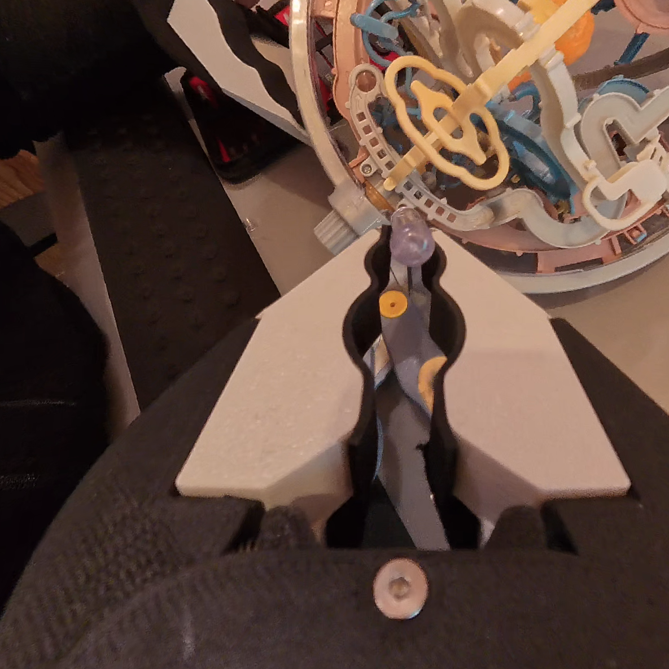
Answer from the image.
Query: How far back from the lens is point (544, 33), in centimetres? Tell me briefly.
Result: The camera sees point (544, 33) at a depth of 10.3 centimetres.
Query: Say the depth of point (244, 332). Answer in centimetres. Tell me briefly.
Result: The range from the camera to point (244, 332) is 9.5 centimetres.
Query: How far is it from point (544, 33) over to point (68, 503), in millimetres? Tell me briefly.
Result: The distance separating point (544, 33) and point (68, 503) is roughly 140 millimetres.
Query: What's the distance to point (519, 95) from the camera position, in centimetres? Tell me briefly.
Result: The estimated depth of point (519, 95) from the camera is 13.6 centimetres.
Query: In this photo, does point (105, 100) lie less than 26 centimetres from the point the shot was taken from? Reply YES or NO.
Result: NO
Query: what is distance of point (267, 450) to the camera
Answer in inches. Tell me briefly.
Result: The range from the camera to point (267, 450) is 2.9 inches.
